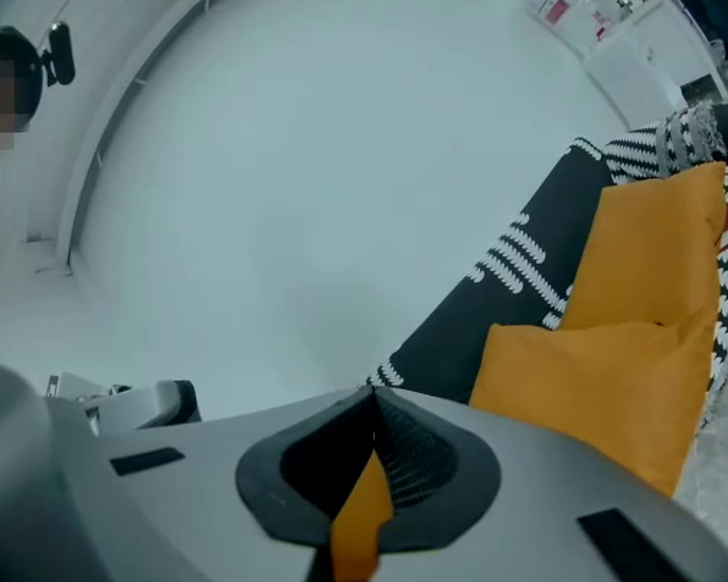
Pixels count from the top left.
Give me the depth of the point at x=479, y=211.
68.2 cm.
Along the optical axis, what's the offset from the point at x=372, y=272 to the point at x=258, y=388?
16.7 cm.
camera to the point at x=385, y=137 distance pls
66.7 cm.
please estimate depth for the point at x=473, y=366
68.2 cm.
Where along the depth axis is the point at x=535, y=317, counting from the camera?
61.7 cm.
